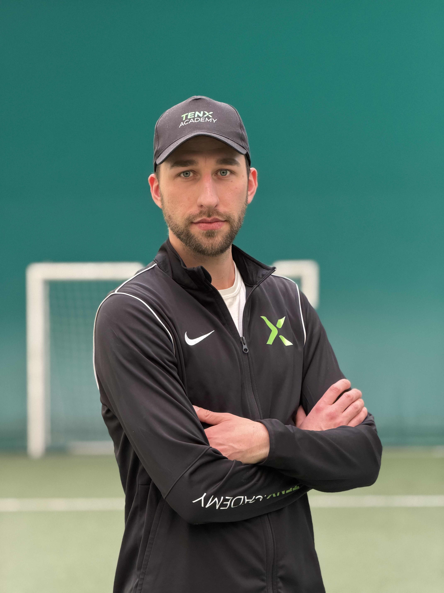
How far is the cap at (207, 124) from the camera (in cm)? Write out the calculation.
Edge pixels: (153, 136), (247, 137)
True size ≈ 15.8 cm
Size in the image = sqrt((247 - 153)^2 + (137 - 136)^2) = 94 px
Focal length ≈ 1710 px
Distance from the camera = focal length * true size / size in the image = 1710 * 15.8 / 94 = 287.4 cm
